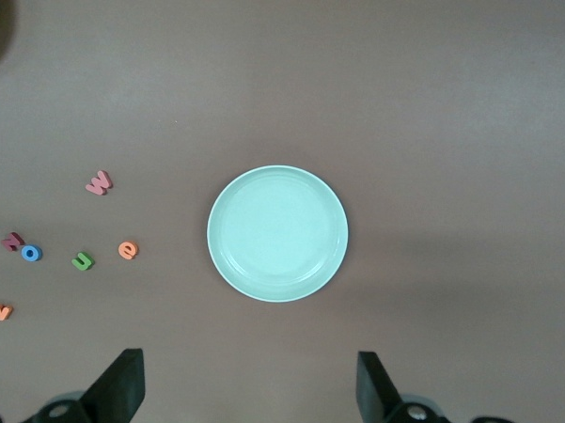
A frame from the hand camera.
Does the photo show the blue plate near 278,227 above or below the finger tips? In the photo, the blue plate near 278,227 is above the finger tips.
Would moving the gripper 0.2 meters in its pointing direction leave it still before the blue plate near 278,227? Yes.
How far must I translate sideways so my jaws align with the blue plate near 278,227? That's 0.015 meters to the right.
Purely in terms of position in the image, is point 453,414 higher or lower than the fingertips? In the image, point 453,414 appears lower than the fingertips.
